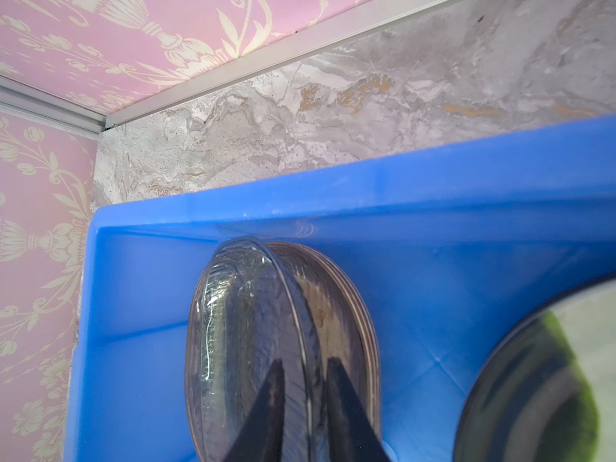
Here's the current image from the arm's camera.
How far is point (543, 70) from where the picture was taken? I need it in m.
roughly 0.122 metres
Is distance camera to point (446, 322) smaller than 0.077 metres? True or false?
false
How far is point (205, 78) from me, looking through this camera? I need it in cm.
roughly 29.3 centimetres
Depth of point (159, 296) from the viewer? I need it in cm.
roughly 17.9 centimetres
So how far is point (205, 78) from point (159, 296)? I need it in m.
roughly 0.236 metres
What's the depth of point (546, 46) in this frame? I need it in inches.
roughly 4.8 inches
